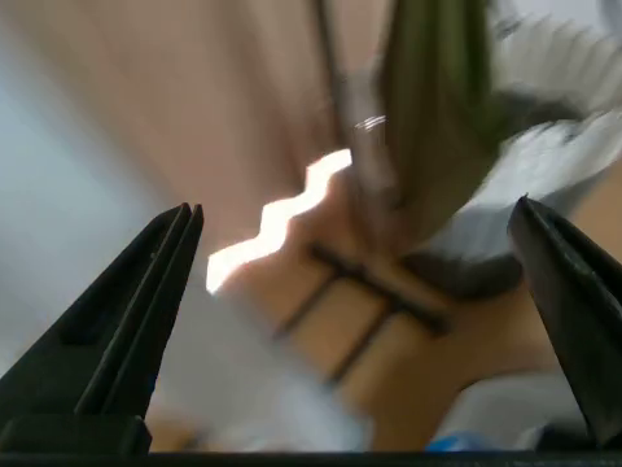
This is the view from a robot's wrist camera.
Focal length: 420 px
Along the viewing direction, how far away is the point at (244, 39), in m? 0.726 m.
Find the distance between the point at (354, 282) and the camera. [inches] 39.1 in.
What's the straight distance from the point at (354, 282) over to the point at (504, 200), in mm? 443 mm.
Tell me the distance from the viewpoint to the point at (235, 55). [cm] 72.8 cm.
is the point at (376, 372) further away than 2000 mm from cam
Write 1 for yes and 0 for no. 0
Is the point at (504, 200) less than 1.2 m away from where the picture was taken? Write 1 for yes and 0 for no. 1
